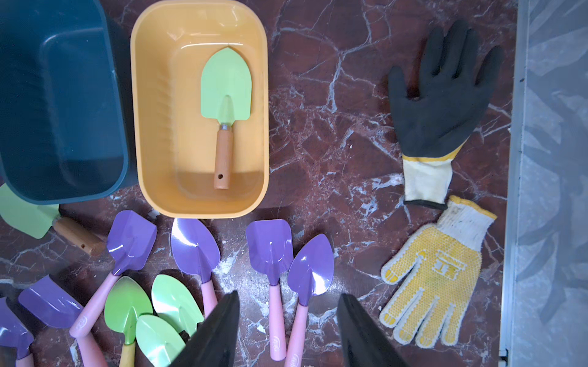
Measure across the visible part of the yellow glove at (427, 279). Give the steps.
Physical span ≈ 23.5 cm
Opposite edges: (406, 343), (455, 196)
Span in the image = sqrt((455 - 406)^2 + (343 - 196)^2) = 155 px
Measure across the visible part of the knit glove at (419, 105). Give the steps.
Physical span ≈ 12.6 cm
Opposite edges: (389, 93), (474, 128)
Span in the image = sqrt((474 - 389)^2 + (128 - 93)^2) = 92 px
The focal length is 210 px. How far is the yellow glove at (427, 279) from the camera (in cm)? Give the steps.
Depth = focal length * physical span / span in the image = 210 * 23.5 / 155 = 31.8 cm
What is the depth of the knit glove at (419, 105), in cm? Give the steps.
Depth = focal length * physical span / span in the image = 210 * 12.6 / 92 = 28.8 cm
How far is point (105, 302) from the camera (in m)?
0.325
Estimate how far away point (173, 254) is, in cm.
32.4
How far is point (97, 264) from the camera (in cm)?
33.8
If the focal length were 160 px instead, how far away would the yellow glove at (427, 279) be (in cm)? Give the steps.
Depth = focal length * physical span / span in the image = 160 * 23.5 / 155 = 24.3 cm
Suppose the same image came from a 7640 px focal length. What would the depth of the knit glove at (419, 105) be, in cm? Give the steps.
Depth = focal length * physical span / span in the image = 7640 * 12.6 / 92 = 1046.3 cm
